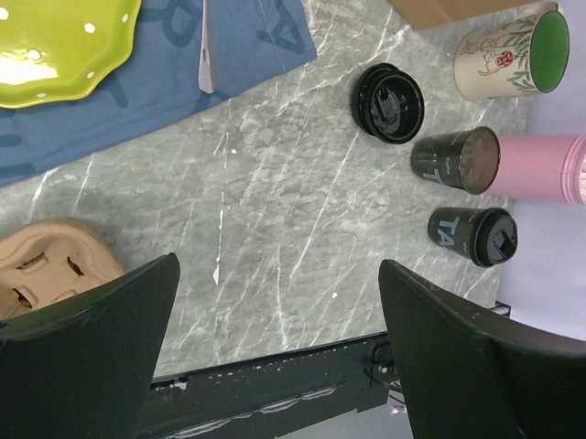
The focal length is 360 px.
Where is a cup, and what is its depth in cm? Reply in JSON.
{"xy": [461, 160], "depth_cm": 44.9}
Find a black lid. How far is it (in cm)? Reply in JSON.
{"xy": [497, 240], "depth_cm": 50.0}
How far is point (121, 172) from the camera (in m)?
0.340
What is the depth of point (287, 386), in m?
0.489
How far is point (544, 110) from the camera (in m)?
0.672
